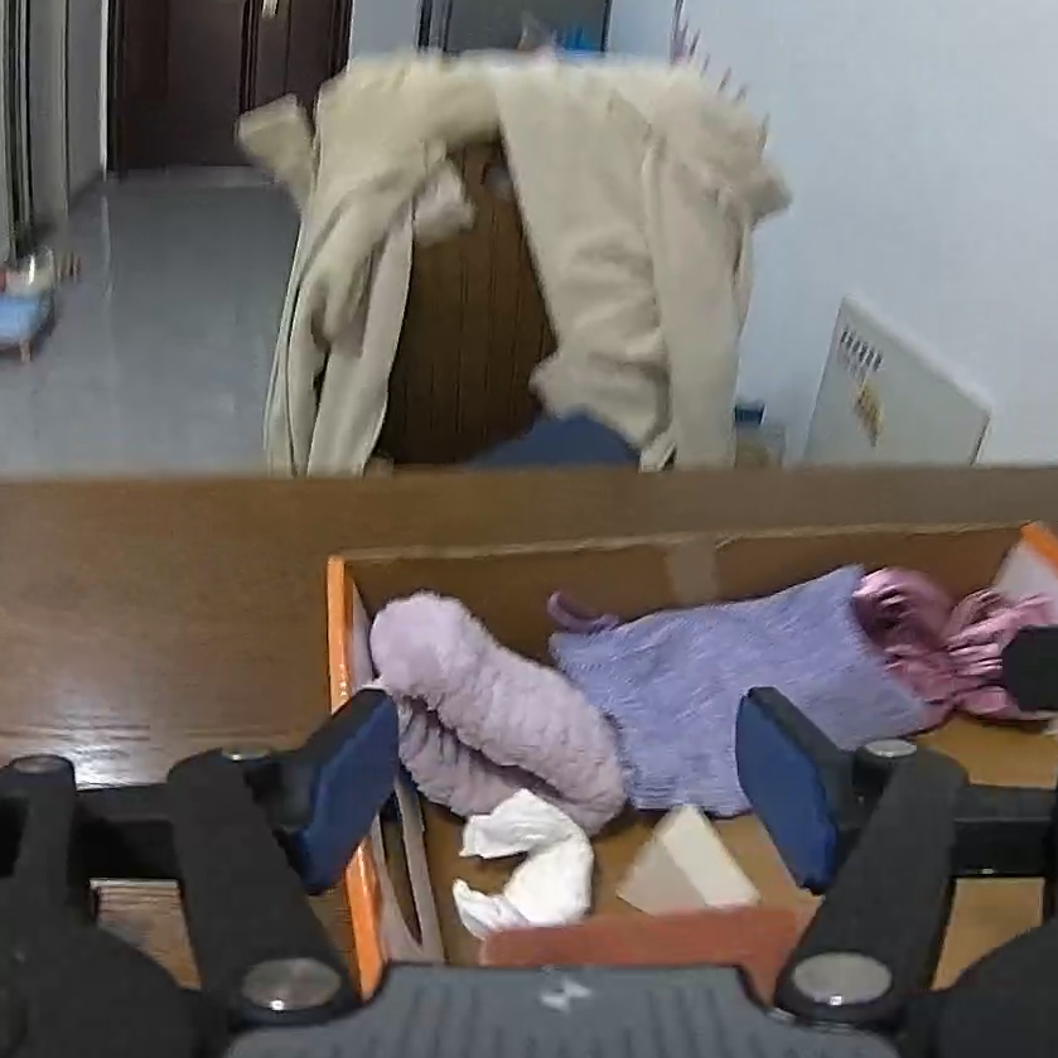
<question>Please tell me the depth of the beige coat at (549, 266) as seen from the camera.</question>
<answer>~1.004 m.</answer>
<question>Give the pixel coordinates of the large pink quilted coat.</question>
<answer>Not visible.</answer>
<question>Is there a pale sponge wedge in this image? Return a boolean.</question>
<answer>True</answer>
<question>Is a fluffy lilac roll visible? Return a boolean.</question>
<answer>True</answer>
